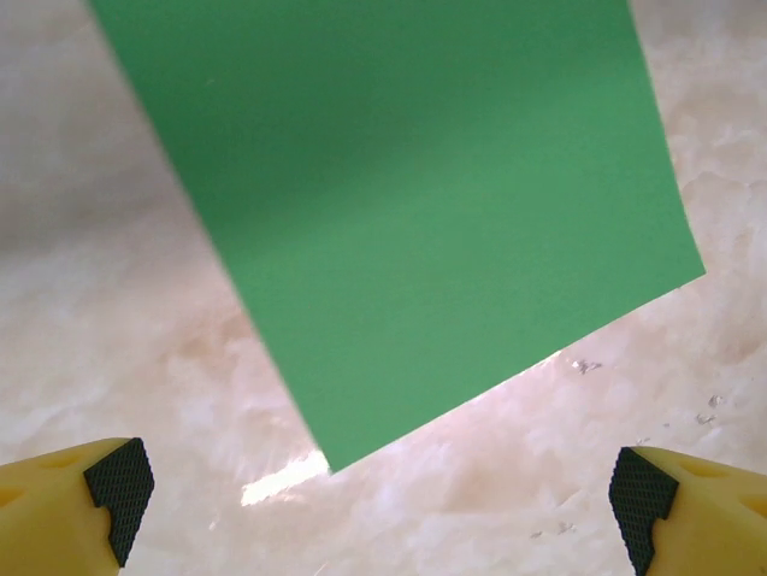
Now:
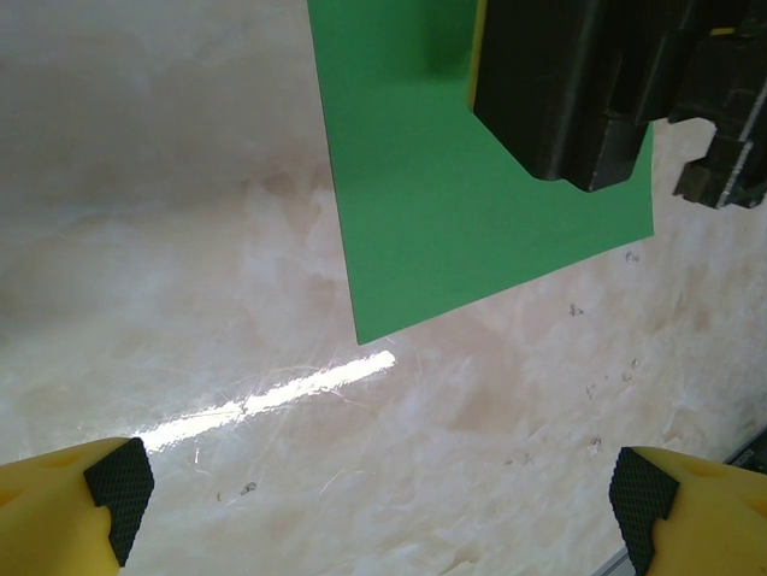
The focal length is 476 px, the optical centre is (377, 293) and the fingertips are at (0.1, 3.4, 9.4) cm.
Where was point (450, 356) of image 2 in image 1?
[421, 446]
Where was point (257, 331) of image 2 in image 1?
[210, 464]
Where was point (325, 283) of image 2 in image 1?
[262, 412]
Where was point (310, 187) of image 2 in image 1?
[222, 342]
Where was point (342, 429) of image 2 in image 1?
[316, 529]
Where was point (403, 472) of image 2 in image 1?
[398, 558]
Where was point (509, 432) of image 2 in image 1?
[527, 504]
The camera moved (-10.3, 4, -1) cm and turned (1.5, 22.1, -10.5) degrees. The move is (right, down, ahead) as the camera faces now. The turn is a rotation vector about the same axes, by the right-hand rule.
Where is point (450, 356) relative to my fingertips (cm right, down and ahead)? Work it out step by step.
Same point in image 1: (421, 446)
Lens distortion: small
With the camera's turn undone = (421, 446) rotated by (-1.5, -22.1, 10.5) degrees = (201, 457)
Parallax in x = 201 − 450 = -249 px
Pixels from centre = 201 − 377 = -176 px
Depth = (focal length × move right − pixels from centre × move ahead) / parallax = (476 × (-10.3) − (-176) × (-1)) / (-249) = (-4902.8 − 176) / (-249) = -5078.8 / (-249) = 20.4 cm
Right of the camera = (x − centre x) × depth / focal length = (450 − 377) × 20.4 / 476 = 3.1 cm
Down from the camera = (y − centre y) × depth / focal length = (356 − 293) × 20.4 / 476 = 2.7 cm
From the fingertips = (right, down, depth) − fingertips = (3.1, 2.7, 20.4) − (0.1, 3.4, 9.4) = (3.0, -0.7, 11.0) cm
Between the fingers? no
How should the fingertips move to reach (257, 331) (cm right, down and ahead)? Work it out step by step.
Same point in image 1: (210, 464)
Lens distortion: small
With the camera's turn undone = (210, 464) rotated by (-1.5, -22.1, 10.5) degrees = (-89, 465)
Parallax in x = -89 − 257 = -346 px
Pixels from centre = -89 − 377 = -466 px
Depth = (focal length × move right − pixels from centre × move ahead) / parallax = (476 × (-10.3) − (-466) × (-1)) / (-346) = (-4902.8 − 466) / (-346) = -5368.8 / (-346) = 15.5 cm
Right of the camera = (x − centre x) × depth / focal length = (257 − 377) × 15.5 / 476 = -3.9 cm
Down from the camera = (y − centre y) × depth / focal length = (331 − 293) × 15.5 / 476 = 1.2 cm
From the fingertips = (right, down, depth) − fingertips = (-3.9, 1.2, 15.5) − (0.1, 3.4, 9.4) = (-4.0, -2.2, 6.1) cm
Between the fingers? no
